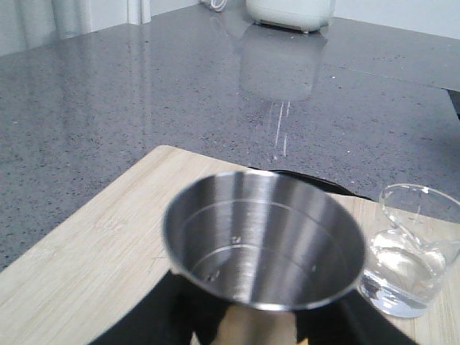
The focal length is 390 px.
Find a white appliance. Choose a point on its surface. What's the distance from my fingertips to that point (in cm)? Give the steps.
Where the fingertips would meet: at (253, 286), depth ≈ 11.6 cm
White appliance: at (306, 16), depth ≈ 92.0 cm
Ahead = object depth - fingertip depth = 92.0 - 11.6 = 80.4 cm
Right of the fingertips ≈ 12.1 cm
Down from the fingertips ≈ -40.3 cm
Distance = √(ahead² + right² + down²) = √(80.4² + 12.1² + (-40.3)²) = 90.7 cm
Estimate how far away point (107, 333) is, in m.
0.075
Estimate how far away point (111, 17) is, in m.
0.751
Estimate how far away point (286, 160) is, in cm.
39.7
